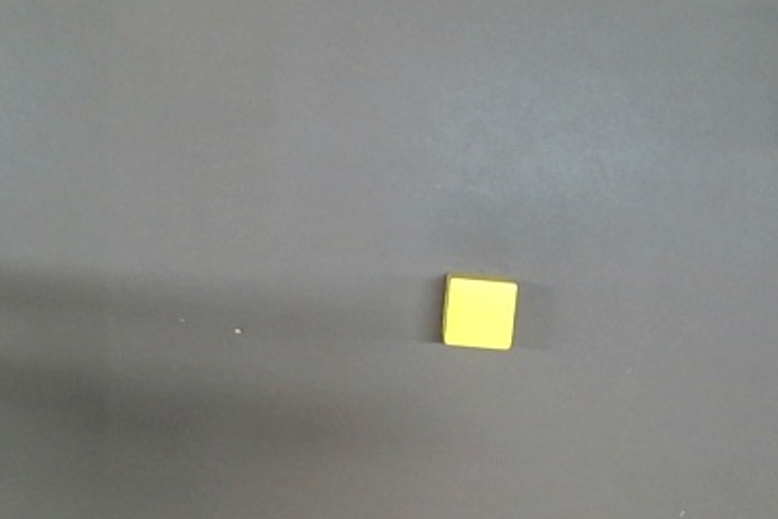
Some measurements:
depth of the yellow block @ x=479, y=316 = 55.3 centimetres
the yellow block @ x=479, y=316 width (real) = 5.0 centimetres
